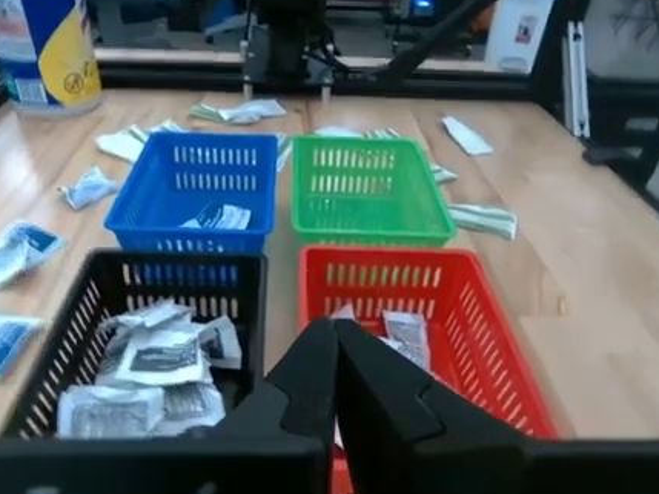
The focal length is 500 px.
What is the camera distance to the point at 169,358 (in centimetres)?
26.0

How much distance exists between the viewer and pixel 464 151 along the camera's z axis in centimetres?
57.8

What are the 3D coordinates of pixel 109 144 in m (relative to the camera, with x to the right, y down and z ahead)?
(-0.238, -0.110, 0.522)

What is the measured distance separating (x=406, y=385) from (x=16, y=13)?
599mm

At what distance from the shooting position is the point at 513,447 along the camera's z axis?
3.8cm

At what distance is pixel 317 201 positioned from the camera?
463mm

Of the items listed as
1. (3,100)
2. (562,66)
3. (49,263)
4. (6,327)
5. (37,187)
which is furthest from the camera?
(562,66)

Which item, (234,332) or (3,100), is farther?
(3,100)

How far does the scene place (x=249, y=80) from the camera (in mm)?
665

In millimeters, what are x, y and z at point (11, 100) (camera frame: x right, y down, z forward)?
(-403, -186, 601)

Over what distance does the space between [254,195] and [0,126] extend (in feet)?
1.09

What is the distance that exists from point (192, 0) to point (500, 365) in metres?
2.31

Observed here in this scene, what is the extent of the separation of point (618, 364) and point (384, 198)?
23.0cm

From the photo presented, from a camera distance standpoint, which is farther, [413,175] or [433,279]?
[413,175]

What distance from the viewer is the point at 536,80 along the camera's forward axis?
709mm

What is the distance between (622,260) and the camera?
0.43 m

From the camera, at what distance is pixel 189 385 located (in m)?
0.25

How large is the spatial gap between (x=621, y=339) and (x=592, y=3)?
1.623ft

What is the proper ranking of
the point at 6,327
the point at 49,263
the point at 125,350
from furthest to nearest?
the point at 49,263
the point at 6,327
the point at 125,350

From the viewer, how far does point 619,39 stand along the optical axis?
783 millimetres

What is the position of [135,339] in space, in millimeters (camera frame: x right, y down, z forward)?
(-108, 52, 268)

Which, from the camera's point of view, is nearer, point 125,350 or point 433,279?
point 125,350

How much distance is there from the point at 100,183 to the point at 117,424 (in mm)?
290
